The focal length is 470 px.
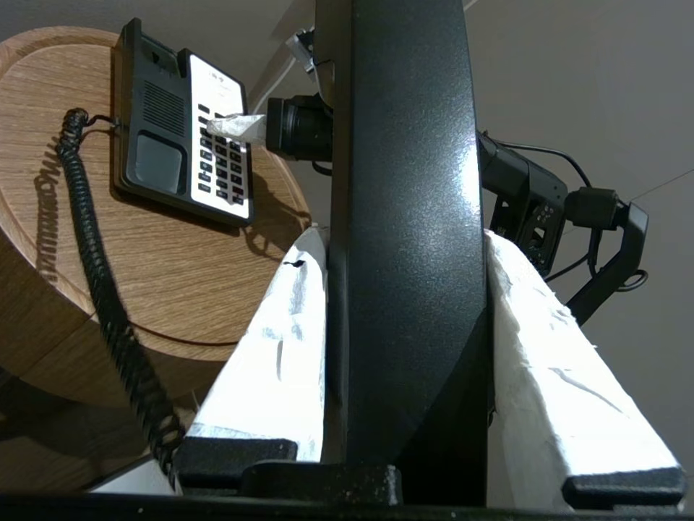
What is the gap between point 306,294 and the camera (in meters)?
0.093

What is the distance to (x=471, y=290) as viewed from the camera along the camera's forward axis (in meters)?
0.100

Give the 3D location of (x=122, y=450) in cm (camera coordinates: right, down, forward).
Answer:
(-44.8, 38.1, 94.0)

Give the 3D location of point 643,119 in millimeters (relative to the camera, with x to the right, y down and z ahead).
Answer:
(491, -233, 753)

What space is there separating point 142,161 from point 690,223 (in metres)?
0.814

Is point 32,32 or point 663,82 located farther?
point 663,82

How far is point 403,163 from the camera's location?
107 mm

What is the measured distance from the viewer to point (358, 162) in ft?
0.350

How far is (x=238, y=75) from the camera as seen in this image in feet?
2.739

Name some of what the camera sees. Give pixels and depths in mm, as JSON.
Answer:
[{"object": "phone handset", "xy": [401, 239], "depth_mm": 103}]

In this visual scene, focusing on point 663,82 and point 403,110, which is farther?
point 663,82

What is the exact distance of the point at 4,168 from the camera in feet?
1.287

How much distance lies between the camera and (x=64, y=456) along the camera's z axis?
0.862m

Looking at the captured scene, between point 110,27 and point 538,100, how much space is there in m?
0.690

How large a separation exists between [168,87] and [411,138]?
482 millimetres

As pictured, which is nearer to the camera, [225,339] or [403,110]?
[403,110]

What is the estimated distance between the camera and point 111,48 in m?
0.533

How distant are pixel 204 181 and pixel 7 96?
0.604 feet
